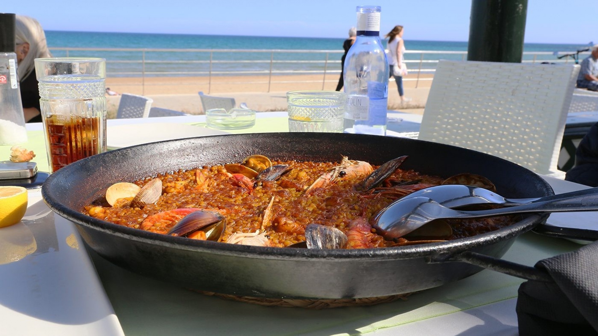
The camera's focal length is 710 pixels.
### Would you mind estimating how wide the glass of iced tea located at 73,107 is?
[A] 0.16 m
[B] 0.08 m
[B]

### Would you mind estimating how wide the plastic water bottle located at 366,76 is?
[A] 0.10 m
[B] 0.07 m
[B]

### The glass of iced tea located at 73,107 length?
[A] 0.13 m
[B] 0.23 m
[A]

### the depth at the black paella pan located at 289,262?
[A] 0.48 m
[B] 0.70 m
[A]

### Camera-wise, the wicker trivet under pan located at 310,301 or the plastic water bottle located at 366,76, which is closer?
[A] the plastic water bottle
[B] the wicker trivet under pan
[B]

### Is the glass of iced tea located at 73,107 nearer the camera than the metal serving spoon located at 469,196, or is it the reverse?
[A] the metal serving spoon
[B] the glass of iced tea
[A]

